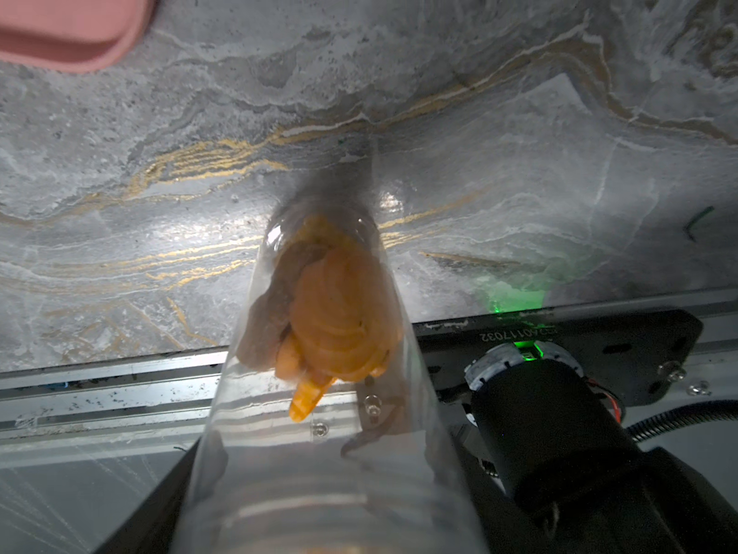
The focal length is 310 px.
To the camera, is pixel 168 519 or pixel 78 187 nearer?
pixel 168 519

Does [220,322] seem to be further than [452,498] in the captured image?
Yes

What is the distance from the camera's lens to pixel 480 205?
15.6 centimetres

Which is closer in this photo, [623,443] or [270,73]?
[270,73]

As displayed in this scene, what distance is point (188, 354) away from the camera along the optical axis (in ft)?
0.604

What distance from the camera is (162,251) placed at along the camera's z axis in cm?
14.8

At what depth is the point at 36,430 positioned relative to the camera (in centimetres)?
20.2

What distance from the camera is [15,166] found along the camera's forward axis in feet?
0.389

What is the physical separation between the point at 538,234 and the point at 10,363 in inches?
12.77

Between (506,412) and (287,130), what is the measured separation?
17.5 centimetres

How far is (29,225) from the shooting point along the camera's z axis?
0.432 ft

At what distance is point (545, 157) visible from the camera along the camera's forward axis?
14.9 centimetres

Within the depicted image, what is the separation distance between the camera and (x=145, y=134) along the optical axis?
0.120 m

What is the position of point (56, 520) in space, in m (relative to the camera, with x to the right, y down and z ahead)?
(-0.298, 0.217, 0.261)

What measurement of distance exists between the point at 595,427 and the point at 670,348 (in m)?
0.088

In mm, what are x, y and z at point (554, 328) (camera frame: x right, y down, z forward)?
(107, 27, 198)

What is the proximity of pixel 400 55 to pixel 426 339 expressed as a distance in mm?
137

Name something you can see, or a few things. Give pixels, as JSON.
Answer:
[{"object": "small clear jar", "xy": [321, 383]}]
